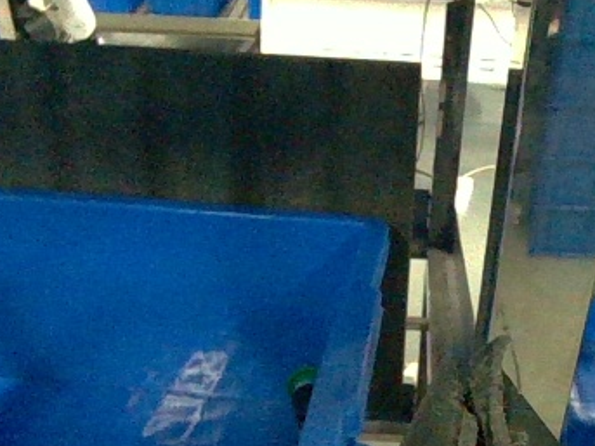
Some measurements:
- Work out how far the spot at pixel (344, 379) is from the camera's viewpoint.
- approx. 0.336 meters
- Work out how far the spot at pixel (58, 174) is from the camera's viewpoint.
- approx. 0.559 meters
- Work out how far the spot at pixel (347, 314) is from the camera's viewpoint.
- approx. 0.395 meters
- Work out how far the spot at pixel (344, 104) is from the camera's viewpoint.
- approx. 0.493 meters
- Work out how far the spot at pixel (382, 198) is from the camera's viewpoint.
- approx. 0.510 meters
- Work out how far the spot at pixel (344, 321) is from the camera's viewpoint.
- approx. 0.390 meters
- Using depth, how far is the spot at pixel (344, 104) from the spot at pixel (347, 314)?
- approx. 0.168 meters
